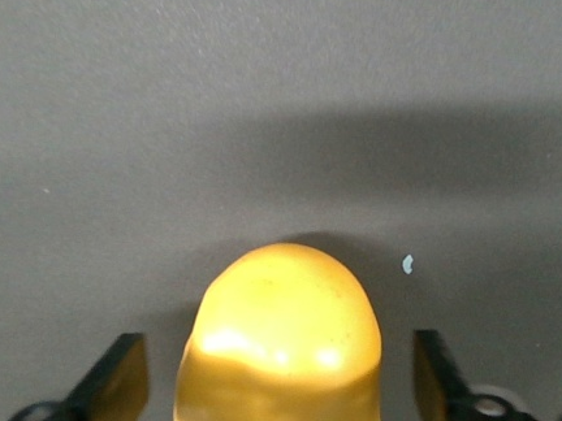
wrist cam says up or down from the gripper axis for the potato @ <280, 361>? Up
